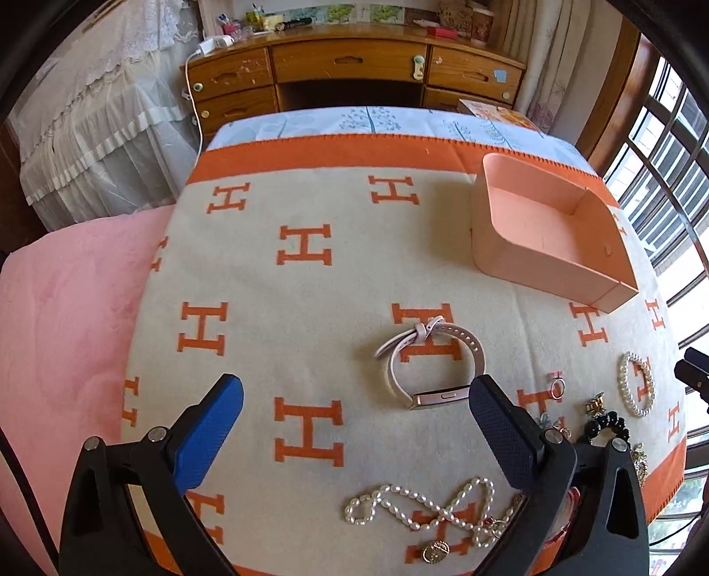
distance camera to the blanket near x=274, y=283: 21.1 cm
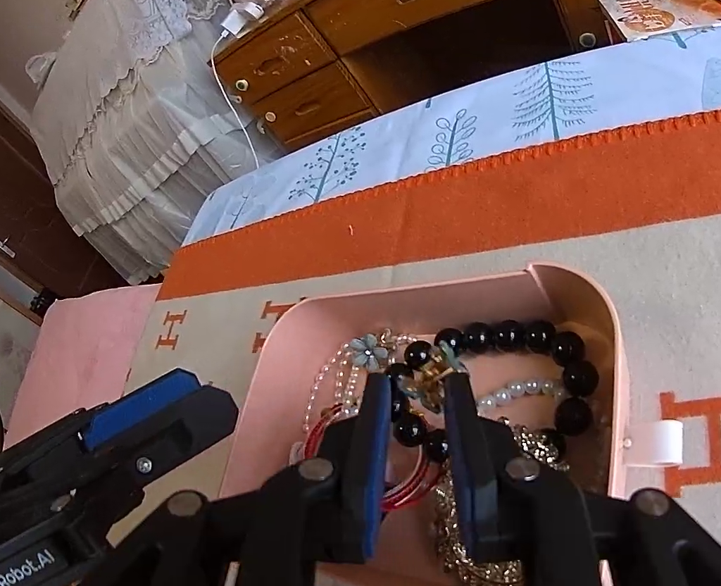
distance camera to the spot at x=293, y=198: 40.3 cm
